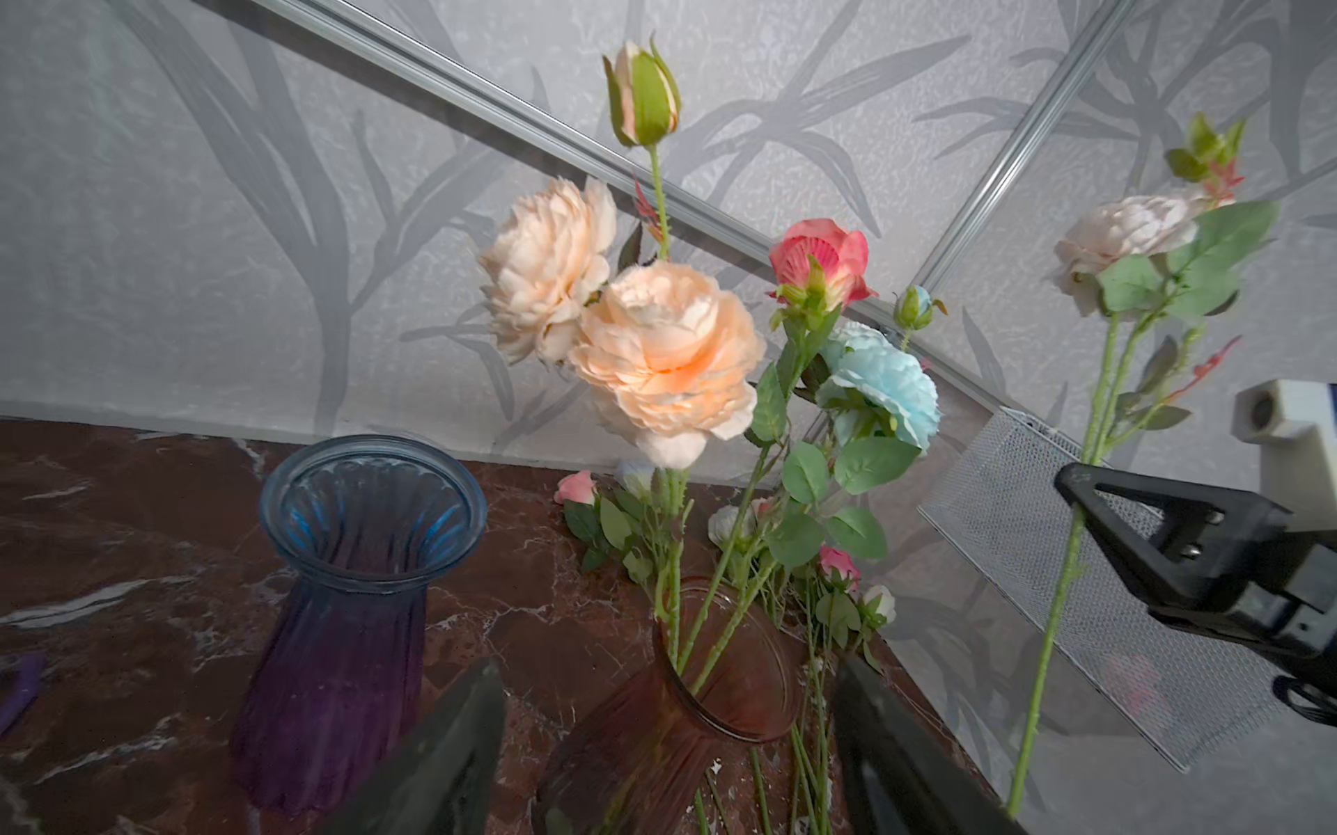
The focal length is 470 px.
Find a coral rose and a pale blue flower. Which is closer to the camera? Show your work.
Coral rose: at (666, 355), depth ≈ 16.2 cm
Pale blue flower: at (874, 369), depth ≈ 29.1 cm
Comparison: 16.2 < 29.1
Closer: coral rose
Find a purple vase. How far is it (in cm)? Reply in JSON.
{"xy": [373, 509], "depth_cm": 27.8}
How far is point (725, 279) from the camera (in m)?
0.686
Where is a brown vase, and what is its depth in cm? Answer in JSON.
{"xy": [629, 763], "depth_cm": 29.5}
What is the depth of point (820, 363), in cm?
34.5
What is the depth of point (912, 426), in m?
0.284
